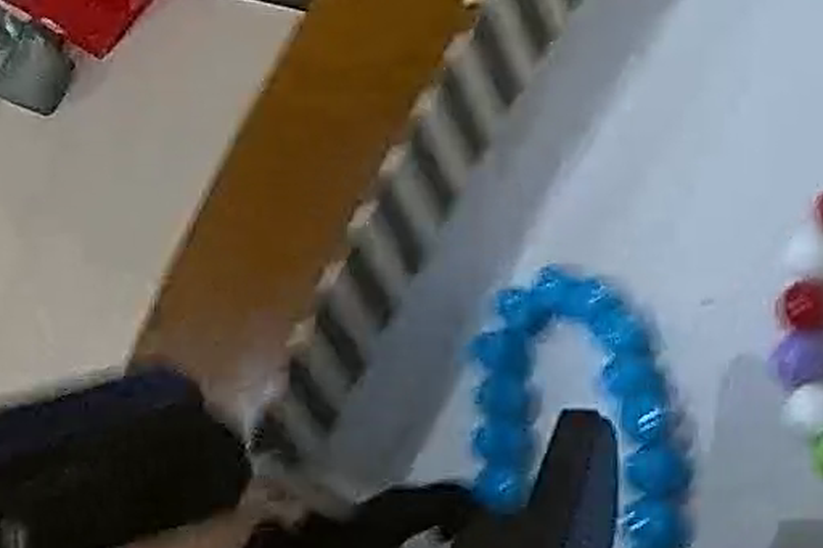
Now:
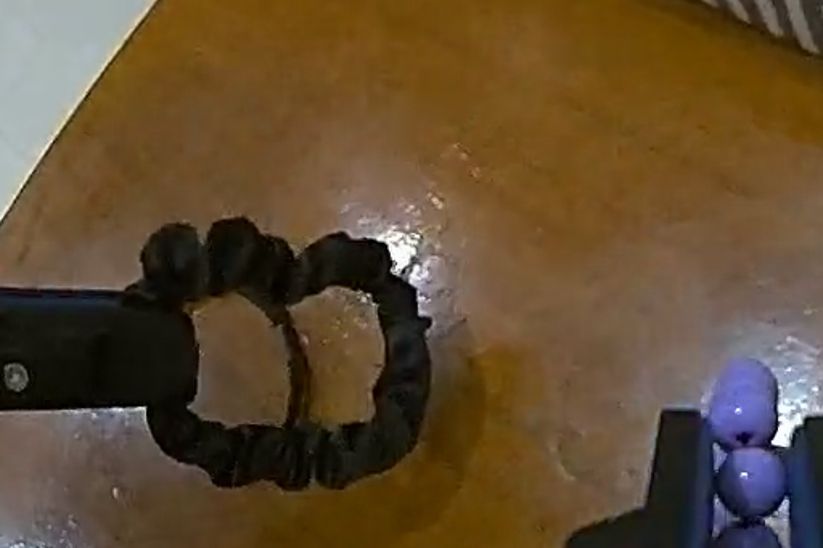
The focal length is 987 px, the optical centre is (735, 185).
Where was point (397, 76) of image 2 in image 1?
out of view
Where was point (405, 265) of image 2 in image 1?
out of view
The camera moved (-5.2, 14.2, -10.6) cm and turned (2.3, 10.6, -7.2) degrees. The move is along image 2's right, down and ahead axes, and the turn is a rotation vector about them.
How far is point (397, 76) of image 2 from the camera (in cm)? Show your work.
Match in image 1: out of view, so can't triangulate
Estimated depth ≈ 26.6 cm
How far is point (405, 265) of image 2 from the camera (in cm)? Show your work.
Match in image 1: out of view, so can't triangulate
Estimated depth ≈ 23.5 cm
